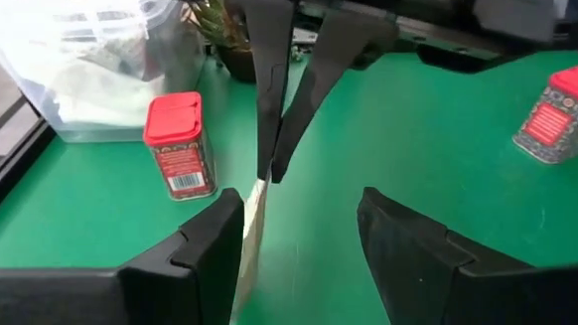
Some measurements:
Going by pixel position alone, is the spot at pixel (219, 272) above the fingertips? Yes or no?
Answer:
no
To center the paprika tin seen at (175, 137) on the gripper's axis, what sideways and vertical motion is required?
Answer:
91 mm to the left and 27 mm down
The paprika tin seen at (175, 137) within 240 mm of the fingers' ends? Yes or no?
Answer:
yes
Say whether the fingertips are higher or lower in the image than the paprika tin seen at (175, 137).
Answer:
lower
